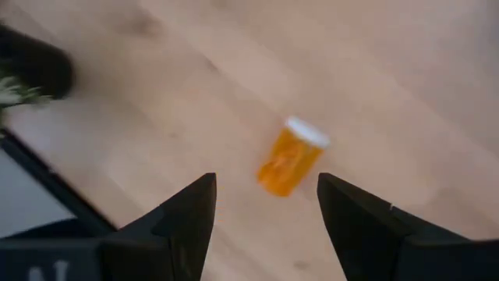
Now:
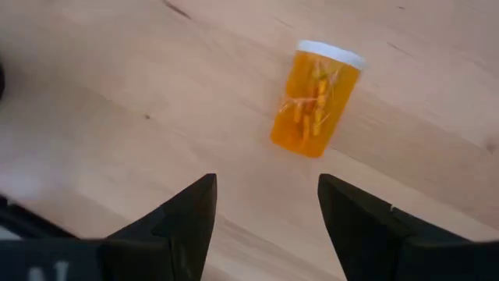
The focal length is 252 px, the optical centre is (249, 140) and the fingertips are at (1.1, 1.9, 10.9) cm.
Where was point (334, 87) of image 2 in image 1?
[304, 156]
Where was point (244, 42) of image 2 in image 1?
[254, 103]
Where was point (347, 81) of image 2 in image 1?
[313, 155]
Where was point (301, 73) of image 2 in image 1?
[285, 141]
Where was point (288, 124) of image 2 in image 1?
[269, 171]
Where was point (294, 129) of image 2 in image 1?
[272, 175]
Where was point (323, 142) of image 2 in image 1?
[289, 188]
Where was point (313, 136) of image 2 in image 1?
[283, 184]
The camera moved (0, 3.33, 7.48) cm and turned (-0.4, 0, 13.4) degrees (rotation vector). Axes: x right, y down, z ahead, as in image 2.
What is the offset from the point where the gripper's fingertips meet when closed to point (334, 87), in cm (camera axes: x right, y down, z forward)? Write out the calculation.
In image 1: (304, 156)
Lens distortion: small
Without the rotation = (304, 156) rotated by (0.4, 0, -13.4) degrees = (306, 141)
Disparity in y = 141 − 87 = 54 px
Pixels from centre = 141 − 140 = 1 px
Depth = (focal length × move down − pixels from centre × move ahead) / disparity = (252 × 3.33 − 1 × 7.48) / 54 = (839.16 − 7.48) / 54 = 831.68 / 54 = 15.4 cm
Right of the camera = (x − centre x) × depth / focal length = (334 − 249) × 15.4 / 252 = 5.2 cm
Down from the camera = (y − centre y) × depth / focal length = (87 − 140) × 15.4 / 252 = -3.2 cm
From the fingertips = (right, down, depth) − fingertips = (5.2, -3.2, 15.4) − (1.1, 1.9, 10.9) = (4.1, -5.1, 4.5) cm
Between the fingers? no
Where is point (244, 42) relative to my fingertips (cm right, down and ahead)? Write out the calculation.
In image 1: (254, 103)
Lens distortion: small
Without the rotation = (254, 103) rotated by (0.4, 0, -13.4) degrees = (245, 101)
Disparity in y = 101 − 42 = 59 px
Pixels from centre = 101 − 140 = -39 px
Depth = (focal length × move down − pixels from centre × move ahead) / disparity = (252 × 3.33 − (-39) × 7.48) / 59 = (839.16 − (-291.72)) / 59 = 1130.88 / 59 = 19.2 cm
Right of the camera = (x − centre x) × depth / focal length = (244 − 249) × 19.2 / 252 = -0.4 cm
Down from the camera = (y − centre y) × depth / focal length = (42 − 140) × 19.2 / 252 = -7.5 cm
From the fingertips = (right, down, depth) − fingertips = (-0.4, -7.5, 19.2) − (1.1, 1.9, 10.9) = (-1.5, -9.4, 8.3) cm
Between the fingers? no
